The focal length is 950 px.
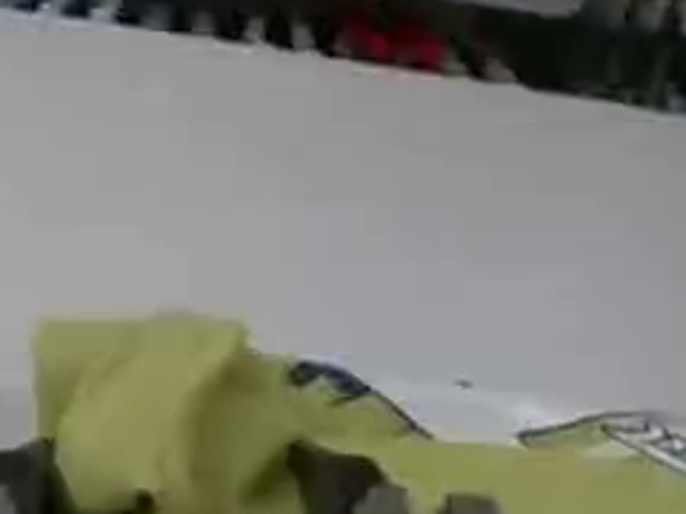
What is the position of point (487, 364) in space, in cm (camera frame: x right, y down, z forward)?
(3.9, 3.1, 28.7)

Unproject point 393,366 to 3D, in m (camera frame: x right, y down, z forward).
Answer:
(0.012, 0.031, 0.276)

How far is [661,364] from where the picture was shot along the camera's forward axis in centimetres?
30.8

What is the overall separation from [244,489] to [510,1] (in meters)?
1.194

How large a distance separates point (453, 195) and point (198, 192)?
0.101m

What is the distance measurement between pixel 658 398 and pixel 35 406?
0.576ft

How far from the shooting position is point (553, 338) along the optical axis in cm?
30.8

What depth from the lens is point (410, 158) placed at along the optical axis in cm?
40.5

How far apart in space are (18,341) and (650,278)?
220mm

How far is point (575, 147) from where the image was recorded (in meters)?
0.453

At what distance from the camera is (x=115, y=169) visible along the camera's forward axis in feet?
1.131

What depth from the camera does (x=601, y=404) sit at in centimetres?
28.4

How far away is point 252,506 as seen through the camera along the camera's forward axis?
0.211 m

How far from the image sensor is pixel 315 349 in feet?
0.897

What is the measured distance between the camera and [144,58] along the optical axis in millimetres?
445

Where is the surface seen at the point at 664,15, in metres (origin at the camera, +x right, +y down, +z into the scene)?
(0.378, -0.294, 1.261)

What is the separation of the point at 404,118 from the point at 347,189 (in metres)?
0.087
